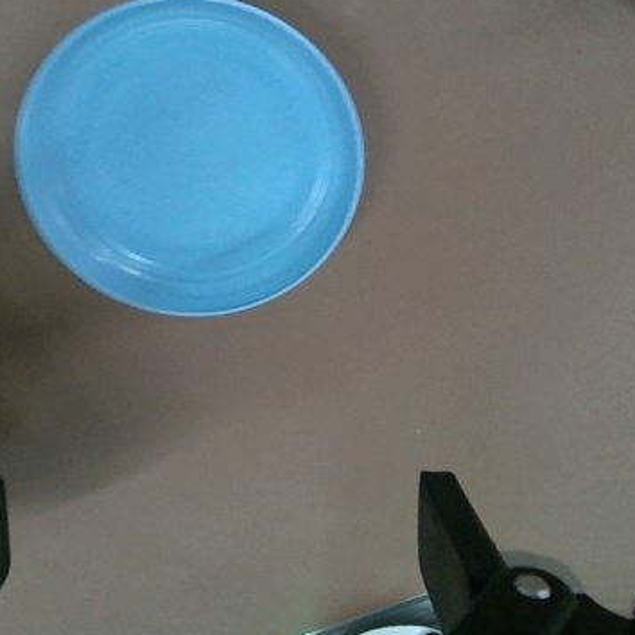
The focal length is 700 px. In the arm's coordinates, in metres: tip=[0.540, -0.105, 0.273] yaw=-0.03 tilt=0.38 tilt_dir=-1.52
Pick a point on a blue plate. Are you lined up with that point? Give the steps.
Blue plate: at (191, 147)
Spot straight below the gripper: (227, 124)
Offset right in the image ≈ -0.023 m
Offset up in the image ≈ -0.015 m
Image right, in the arm's axes = (cos(yaw), sin(yaw)) = (cos(-0.03), sin(-0.03)) = (1.000, -0.030)
Image up, in the arm's axes = (-sin(yaw), cos(yaw)) = (0.030, 1.000)
Move = offset right × image right + offset up × image up = -0.023 × (1.000, -0.030) + (-0.015) × (0.030, 1.000) = (-0.023, -0.014) m
Goal = tip + move = (0.540, -0.105) + (-0.023, -0.014) = (0.517, -0.119) m
Length of the move = √((-0.023)² + (-0.014)²) = 0.027 m
Lined up (within 0.02 m)? 0.027 ≥ 0.02, so no
